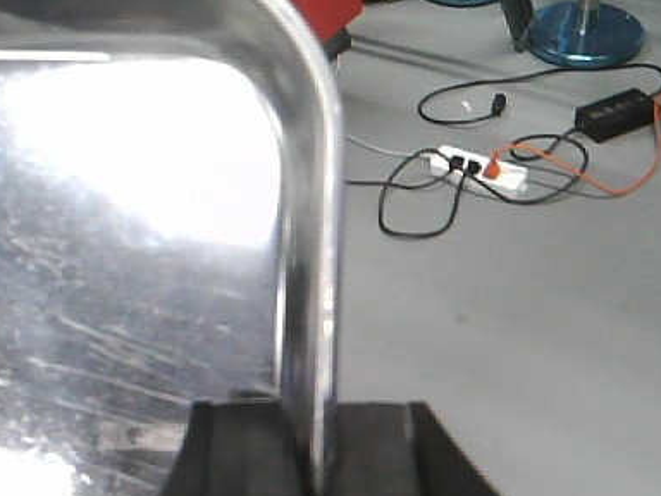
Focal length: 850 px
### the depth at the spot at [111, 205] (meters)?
0.16

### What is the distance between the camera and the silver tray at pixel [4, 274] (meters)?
0.17

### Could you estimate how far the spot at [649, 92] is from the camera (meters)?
2.05

